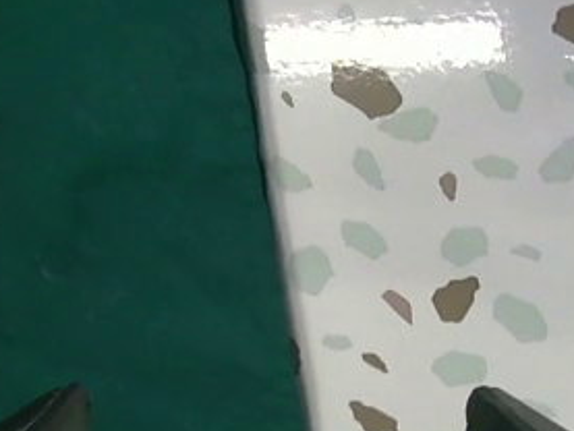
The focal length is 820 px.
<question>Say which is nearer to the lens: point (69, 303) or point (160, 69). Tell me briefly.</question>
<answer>Point (160, 69).</answer>
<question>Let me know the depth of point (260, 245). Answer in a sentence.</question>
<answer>It's about 26.9cm away.</answer>
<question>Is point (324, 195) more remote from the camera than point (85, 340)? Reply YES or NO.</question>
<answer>NO</answer>
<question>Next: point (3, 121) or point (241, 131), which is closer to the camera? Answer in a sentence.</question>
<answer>That's point (241, 131).</answer>
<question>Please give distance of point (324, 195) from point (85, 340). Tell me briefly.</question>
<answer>roughly 14.9cm</answer>
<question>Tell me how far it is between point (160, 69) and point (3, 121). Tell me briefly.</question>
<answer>roughly 8.0cm</answer>
